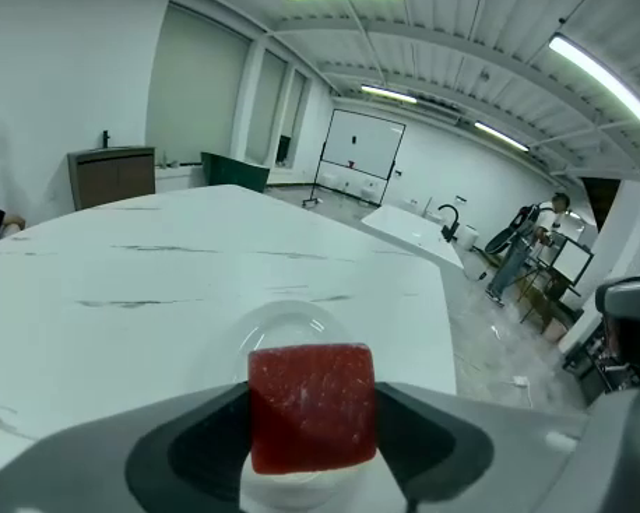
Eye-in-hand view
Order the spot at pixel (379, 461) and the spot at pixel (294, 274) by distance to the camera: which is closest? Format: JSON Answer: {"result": "spot at pixel (379, 461)"}
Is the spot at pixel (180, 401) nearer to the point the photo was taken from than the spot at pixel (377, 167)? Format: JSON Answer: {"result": true}
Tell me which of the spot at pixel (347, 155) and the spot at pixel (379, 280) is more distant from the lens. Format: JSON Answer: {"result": "spot at pixel (347, 155)"}
